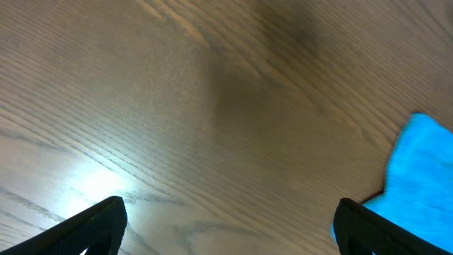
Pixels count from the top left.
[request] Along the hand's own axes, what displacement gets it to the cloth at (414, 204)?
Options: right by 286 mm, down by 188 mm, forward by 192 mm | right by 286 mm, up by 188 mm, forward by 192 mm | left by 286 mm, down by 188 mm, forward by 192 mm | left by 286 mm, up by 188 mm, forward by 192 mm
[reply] right by 286 mm, down by 188 mm, forward by 192 mm
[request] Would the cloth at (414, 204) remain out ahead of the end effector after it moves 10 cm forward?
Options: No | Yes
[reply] Yes
